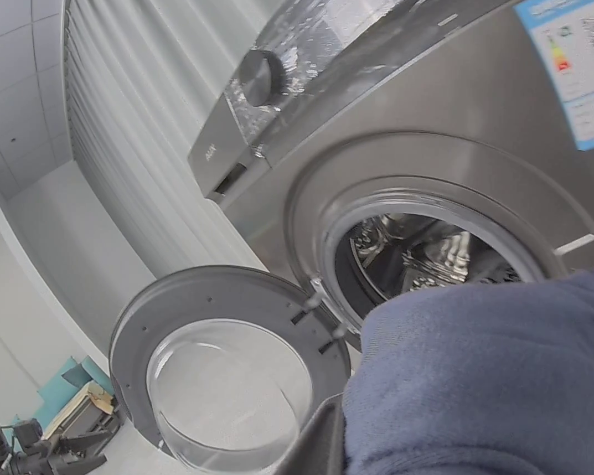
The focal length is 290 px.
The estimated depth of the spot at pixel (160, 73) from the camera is 50.1 in.
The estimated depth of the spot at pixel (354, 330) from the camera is 20.1 in.
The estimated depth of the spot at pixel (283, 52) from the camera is 10.1 in.
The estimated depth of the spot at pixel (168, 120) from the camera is 57.0 in.
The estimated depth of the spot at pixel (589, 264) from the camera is 6.8 in.
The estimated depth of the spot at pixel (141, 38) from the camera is 47.9 in.
